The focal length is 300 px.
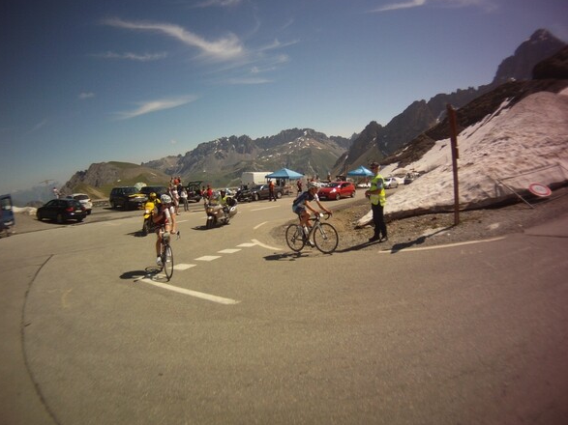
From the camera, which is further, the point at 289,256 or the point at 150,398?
the point at 289,256

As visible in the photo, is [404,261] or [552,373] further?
[404,261]

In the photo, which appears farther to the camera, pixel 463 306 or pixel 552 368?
pixel 463 306

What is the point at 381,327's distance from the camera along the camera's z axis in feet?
13.0

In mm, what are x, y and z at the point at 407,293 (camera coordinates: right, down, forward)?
(2075, 1354, 4970)

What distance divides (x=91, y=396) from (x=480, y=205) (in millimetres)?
11344

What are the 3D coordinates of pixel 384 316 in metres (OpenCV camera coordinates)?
(1.45, 1.50, 4.27)

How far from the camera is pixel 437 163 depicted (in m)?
62.5

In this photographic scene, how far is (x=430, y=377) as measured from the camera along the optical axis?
291cm

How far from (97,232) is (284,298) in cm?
1622

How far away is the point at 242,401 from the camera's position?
9.55 ft

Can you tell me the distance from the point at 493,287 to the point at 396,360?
2.67m

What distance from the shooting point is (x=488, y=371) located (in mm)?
2909

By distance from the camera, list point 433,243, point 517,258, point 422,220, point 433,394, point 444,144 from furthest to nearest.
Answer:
point 444,144 > point 422,220 > point 433,243 > point 517,258 > point 433,394

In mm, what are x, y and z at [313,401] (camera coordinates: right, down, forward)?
(274, 1783, 2805)

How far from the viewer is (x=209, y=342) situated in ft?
13.6

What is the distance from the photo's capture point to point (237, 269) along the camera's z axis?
7737mm

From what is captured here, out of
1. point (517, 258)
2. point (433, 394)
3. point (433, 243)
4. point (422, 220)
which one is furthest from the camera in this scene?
point (422, 220)

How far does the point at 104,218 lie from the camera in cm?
2467

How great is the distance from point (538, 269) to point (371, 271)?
2852 mm

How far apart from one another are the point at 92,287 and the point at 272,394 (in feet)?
20.8

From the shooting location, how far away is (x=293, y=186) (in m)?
49.5

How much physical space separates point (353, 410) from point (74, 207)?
26.5m
